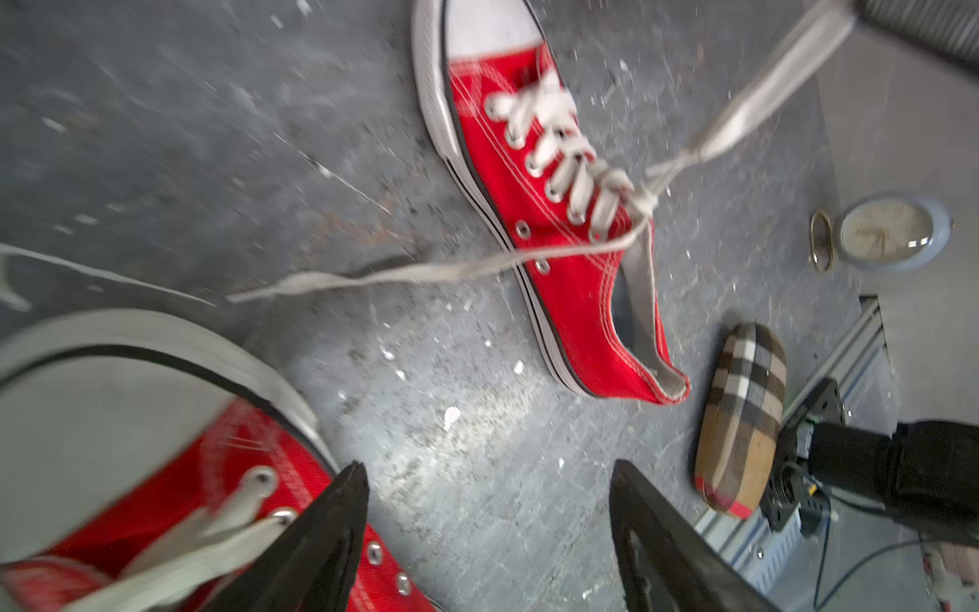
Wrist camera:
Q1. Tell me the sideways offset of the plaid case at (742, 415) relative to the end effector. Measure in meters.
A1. Right: 0.213 meters

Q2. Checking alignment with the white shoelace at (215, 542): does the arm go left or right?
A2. Left

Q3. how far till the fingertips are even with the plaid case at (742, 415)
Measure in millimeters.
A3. 150 millimeters

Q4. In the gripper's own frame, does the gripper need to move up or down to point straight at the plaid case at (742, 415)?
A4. Down

